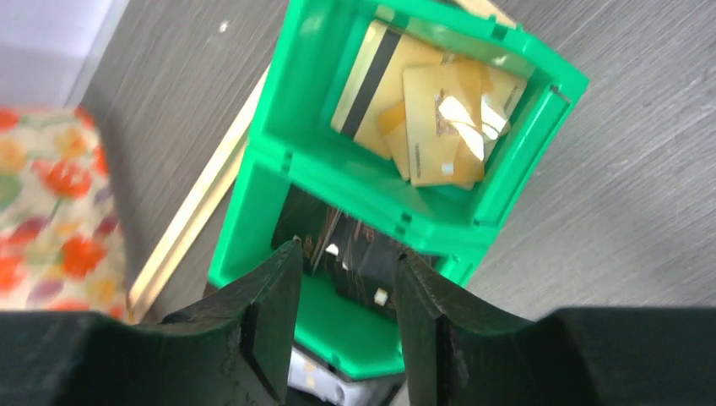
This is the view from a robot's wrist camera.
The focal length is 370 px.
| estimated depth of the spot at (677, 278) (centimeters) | 25 |
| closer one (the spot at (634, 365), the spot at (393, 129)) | spot at (634, 365) |
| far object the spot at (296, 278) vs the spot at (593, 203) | spot at (593, 203) |
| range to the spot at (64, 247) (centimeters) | 33 |
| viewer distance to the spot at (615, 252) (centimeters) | 26 |
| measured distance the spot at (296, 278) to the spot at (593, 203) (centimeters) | 22 |
